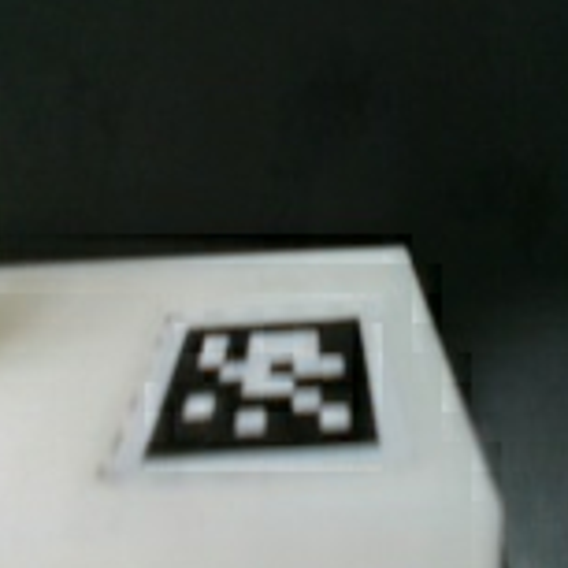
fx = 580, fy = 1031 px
The segment joining the surface at 469,128 and the surface at 31,38 has a length of 0.063 m.
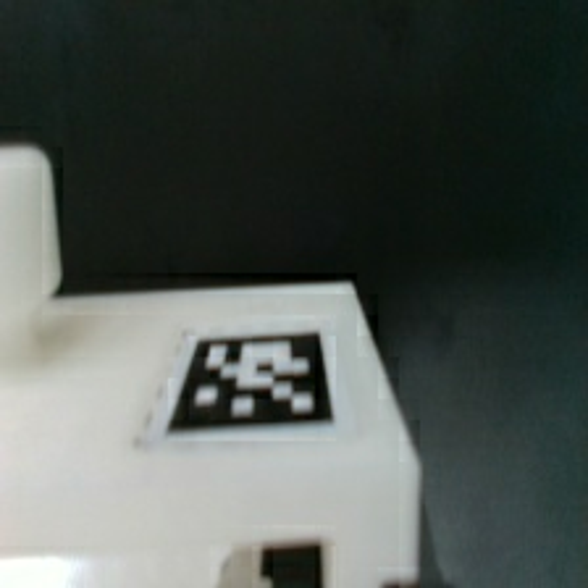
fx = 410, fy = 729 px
The segment joining the surface at 544,376 and the surface at 497,418 has a length of 0.012 m.
